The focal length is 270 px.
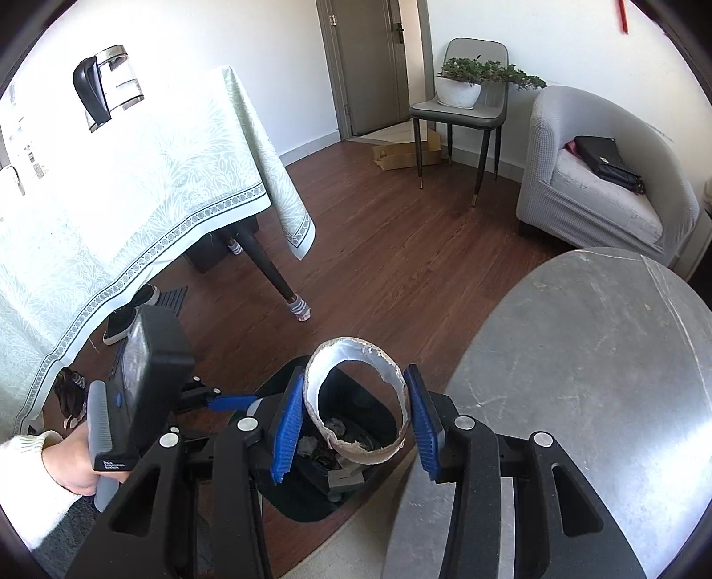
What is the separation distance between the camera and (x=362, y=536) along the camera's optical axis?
43.3 centimetres

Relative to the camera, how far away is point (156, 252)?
1.226 ft

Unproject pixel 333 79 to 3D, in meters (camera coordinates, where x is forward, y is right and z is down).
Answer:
(1.606, -0.167, -1.714)

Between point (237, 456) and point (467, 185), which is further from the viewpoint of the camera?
point (467, 185)

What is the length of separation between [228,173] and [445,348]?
2.183 ft

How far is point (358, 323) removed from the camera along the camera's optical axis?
0.814 meters

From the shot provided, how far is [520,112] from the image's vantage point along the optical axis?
3.151 ft

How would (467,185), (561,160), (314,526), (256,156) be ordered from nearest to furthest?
(256,156), (314,526), (561,160), (467,185)

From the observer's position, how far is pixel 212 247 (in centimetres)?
105.6

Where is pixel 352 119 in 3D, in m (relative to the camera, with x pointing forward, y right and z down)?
(1.916, -0.027, -1.502)

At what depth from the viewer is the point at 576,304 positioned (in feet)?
0.516

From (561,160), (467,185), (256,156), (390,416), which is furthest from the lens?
(467,185)

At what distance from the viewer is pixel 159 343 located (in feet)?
0.408

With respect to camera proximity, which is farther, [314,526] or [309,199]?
[309,199]

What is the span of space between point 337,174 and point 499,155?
959 mm

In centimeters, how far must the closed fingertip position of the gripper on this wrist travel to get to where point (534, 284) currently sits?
15.0

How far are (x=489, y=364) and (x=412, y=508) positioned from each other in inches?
3.58

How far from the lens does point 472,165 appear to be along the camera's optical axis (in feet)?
4.652

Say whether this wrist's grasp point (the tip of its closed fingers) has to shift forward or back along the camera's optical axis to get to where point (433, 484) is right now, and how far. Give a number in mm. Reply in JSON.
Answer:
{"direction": "back", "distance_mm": 22}

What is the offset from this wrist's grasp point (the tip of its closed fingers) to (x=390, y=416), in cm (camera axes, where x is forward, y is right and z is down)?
(23.7, 5.0, 13.0)

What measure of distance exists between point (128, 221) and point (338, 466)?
624 mm

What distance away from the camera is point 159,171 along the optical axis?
314mm

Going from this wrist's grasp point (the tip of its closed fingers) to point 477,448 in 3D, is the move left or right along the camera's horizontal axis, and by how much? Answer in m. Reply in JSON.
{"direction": "right", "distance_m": 0.033}

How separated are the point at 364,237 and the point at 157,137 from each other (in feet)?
2.831

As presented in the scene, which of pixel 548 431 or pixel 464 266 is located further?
pixel 464 266

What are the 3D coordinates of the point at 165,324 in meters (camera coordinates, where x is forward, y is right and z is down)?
(0.145, -0.122, 0.015)

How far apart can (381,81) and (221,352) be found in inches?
95.30
